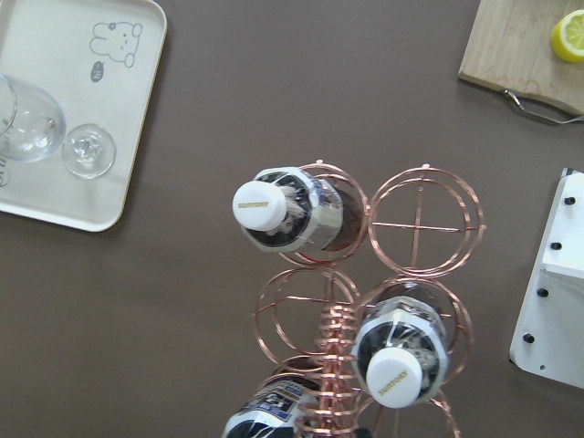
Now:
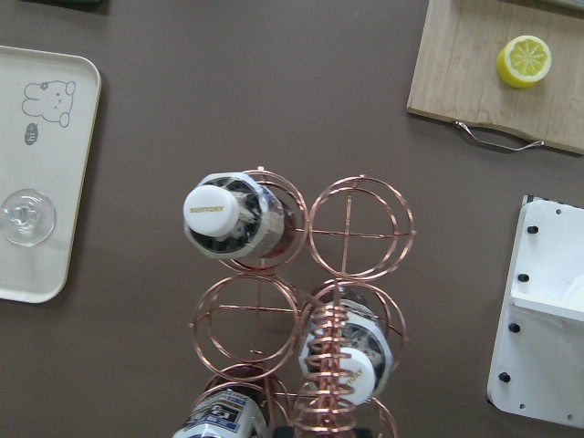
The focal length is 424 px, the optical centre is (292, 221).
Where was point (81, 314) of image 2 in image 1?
[134, 245]
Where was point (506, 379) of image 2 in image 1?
[530, 340]
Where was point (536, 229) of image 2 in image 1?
[573, 200]
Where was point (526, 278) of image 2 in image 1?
[558, 246]
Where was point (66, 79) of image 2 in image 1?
[133, 21]
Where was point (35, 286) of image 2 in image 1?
[91, 216]
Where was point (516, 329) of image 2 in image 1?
[545, 294]
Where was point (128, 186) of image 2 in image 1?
[185, 129]
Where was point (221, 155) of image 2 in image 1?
[275, 106]
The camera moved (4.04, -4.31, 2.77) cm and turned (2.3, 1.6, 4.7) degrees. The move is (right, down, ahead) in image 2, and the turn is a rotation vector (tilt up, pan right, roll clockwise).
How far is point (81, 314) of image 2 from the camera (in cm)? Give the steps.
Match in image 1: (134, 245)
Lens distortion: small
Corrected for the turn = (134, 245) rotated by (-2.3, -1.6, -4.7) degrees = (123, 276)
Disparity in x = 123 - 81 = 42 px
Pixels from centre = 123 - 292 = -169 px
Depth = (focal length × move right - pixels from centre × move ahead) / disparity = (424 × 4.04 - (-169) × 2.77) / 42 = (1712.96 - (-468.13)) / 42 = 2181.09 / 42 = 51.9 cm
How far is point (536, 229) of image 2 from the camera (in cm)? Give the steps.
Match in image 1: (573, 200)
Lens distortion: small
Corrected for the turn = (573, 200) rotated by (-2.3, -1.6, -4.7) degrees = (554, 195)
Disparity in y = 195 - 229 = -34 px
Pixels from centre = 195 - 221 = -26 px
Depth = (focal length × move down - pixels from centre × move ahead) / disparity = (424 × (-4.31) - (-26) × 2.77) / (-34) = (-1827.44 - (-72.02)) / (-34) = -1755.42 / (-34) = 51.6 cm
